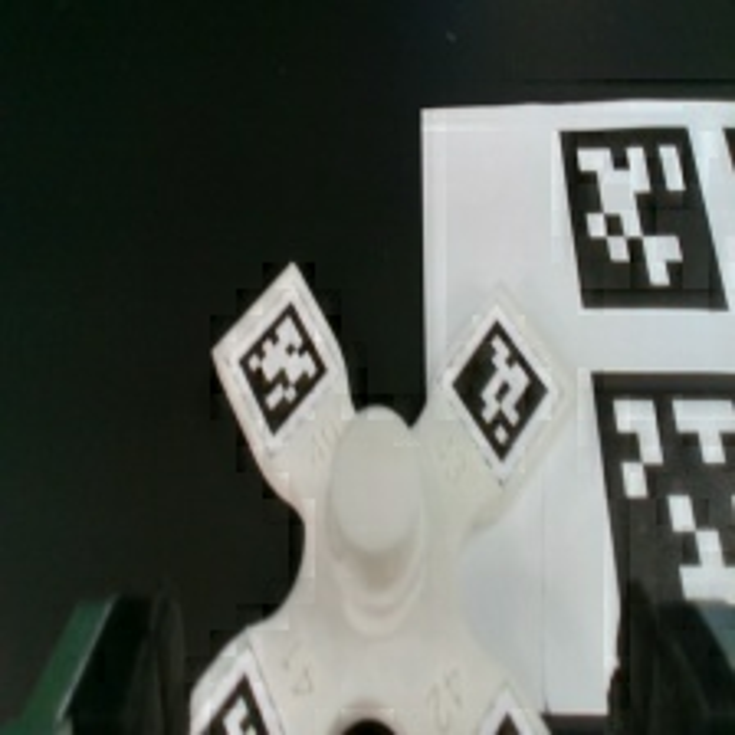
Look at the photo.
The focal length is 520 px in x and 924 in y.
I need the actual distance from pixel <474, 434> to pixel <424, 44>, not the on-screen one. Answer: 115 millimetres
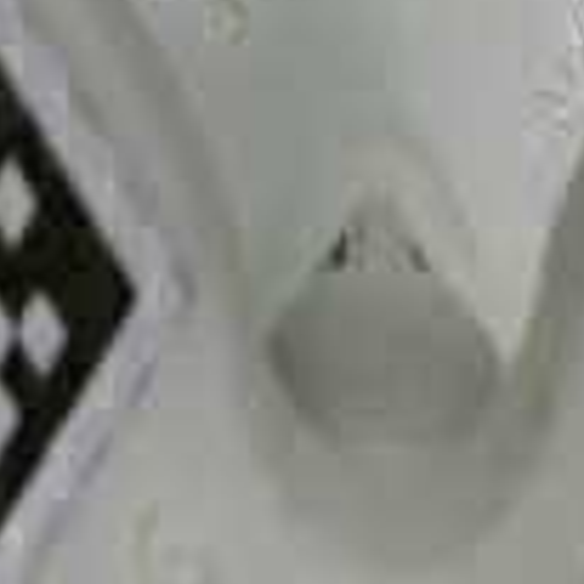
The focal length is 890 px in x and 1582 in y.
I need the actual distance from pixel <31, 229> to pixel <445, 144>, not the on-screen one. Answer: 118 millimetres
